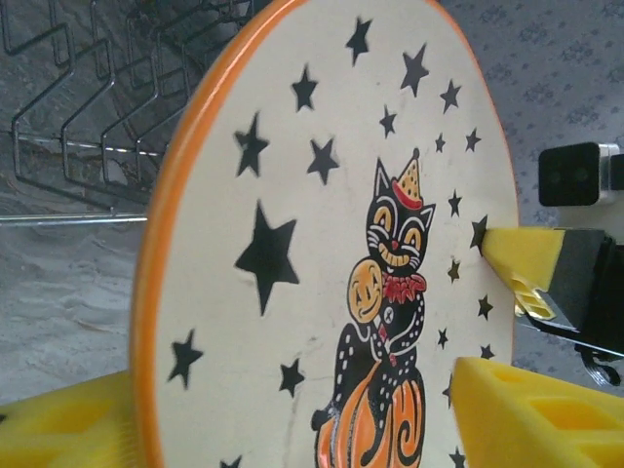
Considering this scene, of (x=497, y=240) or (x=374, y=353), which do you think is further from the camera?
(x=497, y=240)

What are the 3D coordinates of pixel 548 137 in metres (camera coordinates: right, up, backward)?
(0.434, 0.181, -0.710)

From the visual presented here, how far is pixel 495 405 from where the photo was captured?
0.232ft

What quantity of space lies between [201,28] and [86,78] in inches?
5.72

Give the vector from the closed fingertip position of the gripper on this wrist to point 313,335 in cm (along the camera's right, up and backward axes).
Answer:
(-0.2, 0.6, -1.5)

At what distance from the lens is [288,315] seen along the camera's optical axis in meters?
0.100

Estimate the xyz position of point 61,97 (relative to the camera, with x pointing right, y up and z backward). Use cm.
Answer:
(-17.4, 9.4, -25.8)

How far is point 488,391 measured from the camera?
0.243ft

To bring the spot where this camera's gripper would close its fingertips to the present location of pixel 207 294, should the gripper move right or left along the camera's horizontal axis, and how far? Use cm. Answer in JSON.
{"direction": "left", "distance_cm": 2.2}

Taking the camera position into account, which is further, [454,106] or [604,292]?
[604,292]

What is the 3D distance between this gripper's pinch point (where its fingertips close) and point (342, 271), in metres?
0.038

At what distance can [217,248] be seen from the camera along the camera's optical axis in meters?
0.074

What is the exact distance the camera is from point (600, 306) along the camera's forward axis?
0.217m

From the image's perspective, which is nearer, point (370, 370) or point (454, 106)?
point (370, 370)

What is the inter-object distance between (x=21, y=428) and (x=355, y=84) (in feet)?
0.368

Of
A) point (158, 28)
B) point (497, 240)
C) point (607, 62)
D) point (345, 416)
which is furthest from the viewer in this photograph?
point (607, 62)

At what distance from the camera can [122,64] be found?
29.9 cm

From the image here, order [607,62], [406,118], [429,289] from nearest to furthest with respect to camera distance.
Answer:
1. [406,118]
2. [429,289]
3. [607,62]

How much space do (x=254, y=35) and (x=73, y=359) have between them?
0.857 feet

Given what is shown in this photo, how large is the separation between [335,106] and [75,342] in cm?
24.6

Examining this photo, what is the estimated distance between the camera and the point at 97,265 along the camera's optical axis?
271 millimetres

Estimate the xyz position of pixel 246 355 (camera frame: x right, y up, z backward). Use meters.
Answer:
(-0.015, -0.026, -0.083)

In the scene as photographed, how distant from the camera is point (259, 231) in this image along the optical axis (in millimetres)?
86

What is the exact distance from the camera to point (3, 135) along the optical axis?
22.8 centimetres

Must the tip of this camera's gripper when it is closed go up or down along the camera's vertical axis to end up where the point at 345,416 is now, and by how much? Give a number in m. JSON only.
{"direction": "down", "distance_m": 0.024}

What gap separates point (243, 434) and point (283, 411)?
0.017 m

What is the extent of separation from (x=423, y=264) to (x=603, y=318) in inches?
5.09
